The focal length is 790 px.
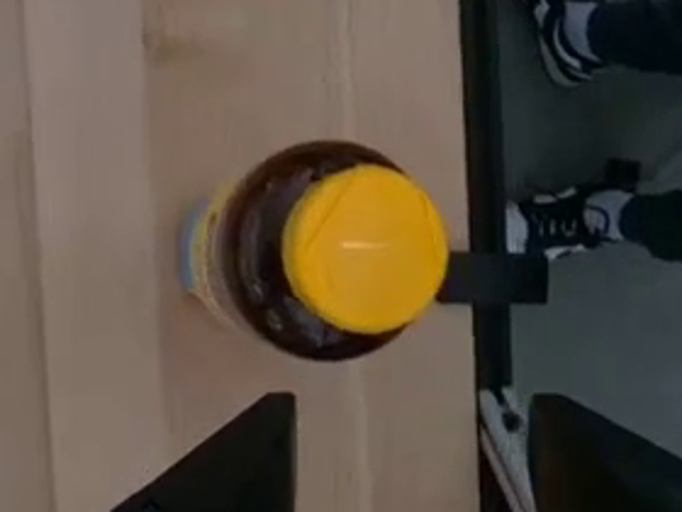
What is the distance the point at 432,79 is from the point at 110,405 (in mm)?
211

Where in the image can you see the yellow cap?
(332,252)

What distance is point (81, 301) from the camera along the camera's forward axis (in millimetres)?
328

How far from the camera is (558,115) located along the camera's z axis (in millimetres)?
1333

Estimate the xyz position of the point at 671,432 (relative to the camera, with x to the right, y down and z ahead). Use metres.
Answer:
(0.626, 0.335, 1.470)

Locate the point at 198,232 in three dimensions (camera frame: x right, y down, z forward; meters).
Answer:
(-0.053, -0.008, 0.294)

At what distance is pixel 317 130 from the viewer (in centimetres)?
36.4

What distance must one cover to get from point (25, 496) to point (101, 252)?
0.343 feet

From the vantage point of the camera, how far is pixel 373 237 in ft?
0.74

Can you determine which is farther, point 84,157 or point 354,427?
point 354,427

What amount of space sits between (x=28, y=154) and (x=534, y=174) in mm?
1097

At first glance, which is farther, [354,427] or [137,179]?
[354,427]

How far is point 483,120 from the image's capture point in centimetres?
39.3

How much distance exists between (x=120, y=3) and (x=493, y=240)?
0.20 m

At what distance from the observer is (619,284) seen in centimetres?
142.1

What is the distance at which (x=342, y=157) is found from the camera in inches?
9.85

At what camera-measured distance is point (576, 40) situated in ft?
4.08

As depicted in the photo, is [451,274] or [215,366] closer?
[215,366]
